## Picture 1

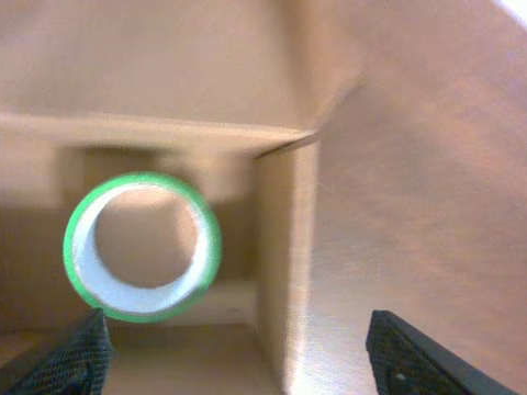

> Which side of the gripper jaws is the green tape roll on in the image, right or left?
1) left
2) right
1) left
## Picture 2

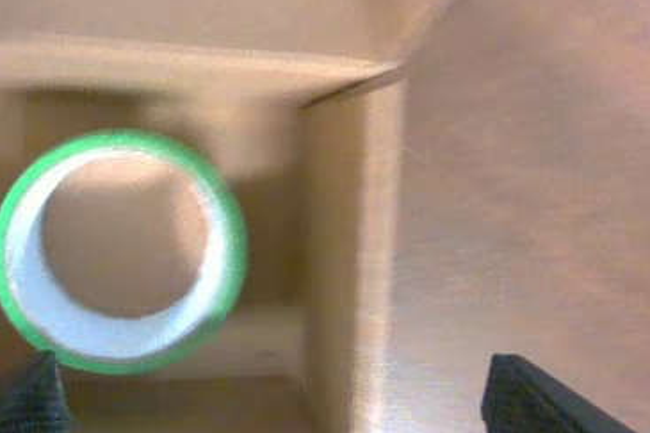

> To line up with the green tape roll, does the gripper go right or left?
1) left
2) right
1) left
